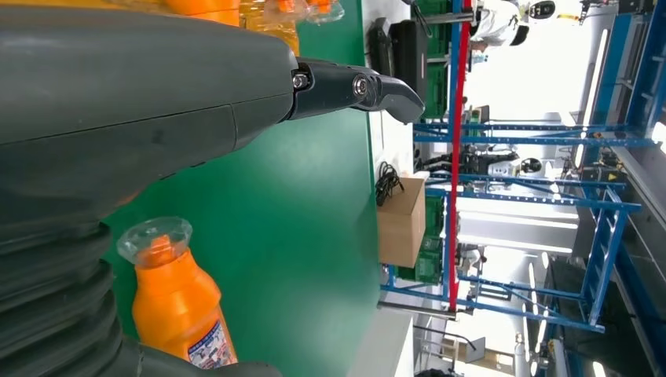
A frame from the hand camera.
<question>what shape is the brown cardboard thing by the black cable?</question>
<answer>it's boxy, with flat rectangular sides.</answer>
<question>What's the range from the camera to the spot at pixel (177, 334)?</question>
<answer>Around 0.308 m.</answer>
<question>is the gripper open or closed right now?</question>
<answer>it looks open, with its fingers spread apart.</answer>
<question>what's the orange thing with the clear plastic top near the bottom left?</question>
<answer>a plastic bottle</answer>
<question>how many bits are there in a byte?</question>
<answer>eight bits</answer>
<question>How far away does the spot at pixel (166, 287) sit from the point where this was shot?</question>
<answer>Approximately 0.309 m.</answer>
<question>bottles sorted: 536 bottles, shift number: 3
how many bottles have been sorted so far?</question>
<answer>536 bottles</answer>
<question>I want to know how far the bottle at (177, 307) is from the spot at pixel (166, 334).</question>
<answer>Somewhere around 0.025 m.</answer>
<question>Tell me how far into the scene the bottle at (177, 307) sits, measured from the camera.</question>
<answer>That's 0.311 m.</answer>
